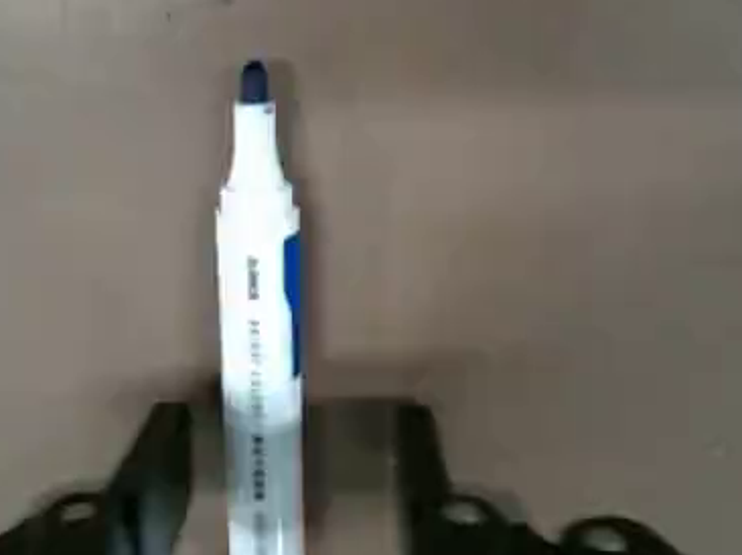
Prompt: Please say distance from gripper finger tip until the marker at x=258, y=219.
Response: I estimate 52 mm.

